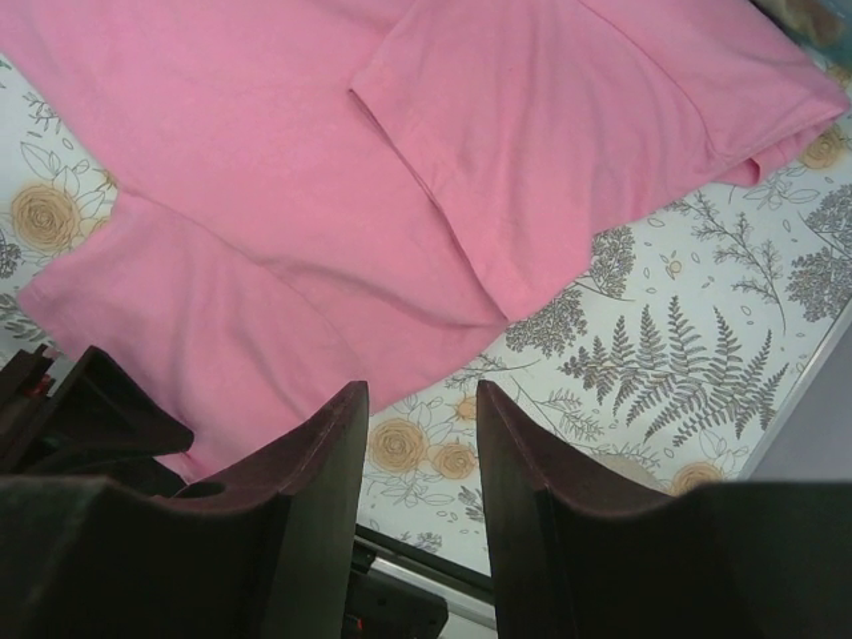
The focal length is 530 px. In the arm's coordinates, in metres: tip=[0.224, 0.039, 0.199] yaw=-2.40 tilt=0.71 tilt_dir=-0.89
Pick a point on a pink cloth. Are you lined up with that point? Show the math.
Pink cloth: at (365, 183)
Going straight down, the gripper lands at: (411, 309)
Gap right in the image ~ -0.027 m
Gap up in the image ~ 0.077 m
Image right, in the arm's axes = (cos(yaw), sin(yaw)) = (cos(-2.40), sin(-2.40)) = (-0.737, -0.675)
Image up, in the arm's axes = (-sin(yaw), cos(yaw)) = (0.675, -0.737)
Move = gap right * image right + gap up * image up = -0.027 * (-0.737, -0.675) + 0.077 * (0.675, -0.737) = (0.072, -0.039) m
New position = tip + move = (0.224, 0.039) + (0.072, -0.039) = (0.296, 0.000) m
Length of the move = sqrt(0.072**2 + (-0.039)**2) = 0.082 m
Lined up (within 0.02 m)? 0.082 >= 0.02, so no
